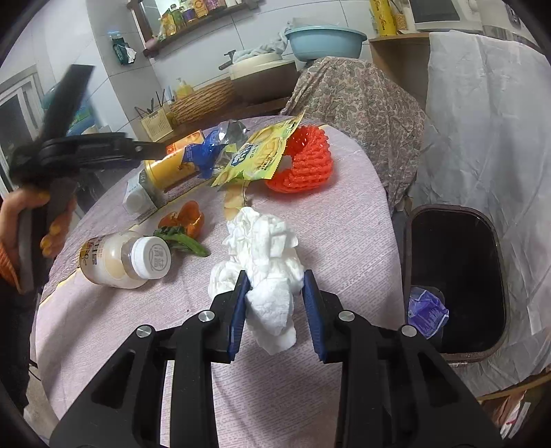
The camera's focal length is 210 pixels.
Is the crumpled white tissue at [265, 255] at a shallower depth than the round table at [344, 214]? Yes
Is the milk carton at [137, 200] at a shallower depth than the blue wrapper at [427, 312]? Yes
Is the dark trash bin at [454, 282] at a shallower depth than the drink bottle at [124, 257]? No
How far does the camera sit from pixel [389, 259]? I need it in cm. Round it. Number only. 14
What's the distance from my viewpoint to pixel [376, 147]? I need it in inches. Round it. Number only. 30
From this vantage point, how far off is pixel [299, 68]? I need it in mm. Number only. 763
